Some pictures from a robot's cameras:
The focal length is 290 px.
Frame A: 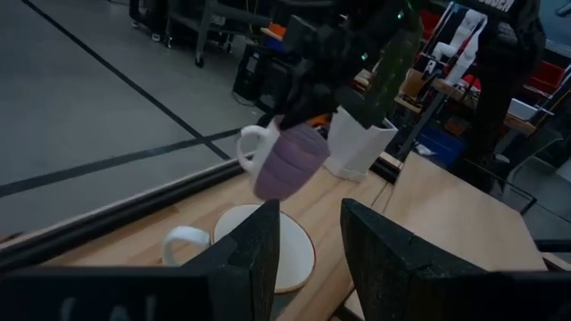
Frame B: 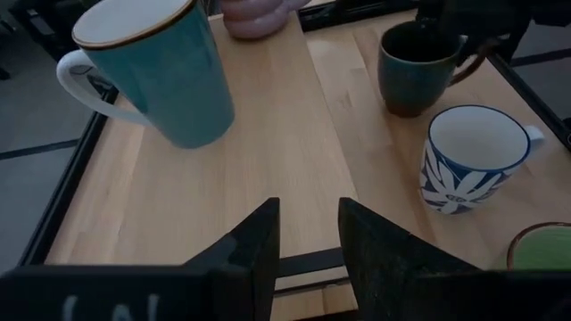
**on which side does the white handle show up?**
right

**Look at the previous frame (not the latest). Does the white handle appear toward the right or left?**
left

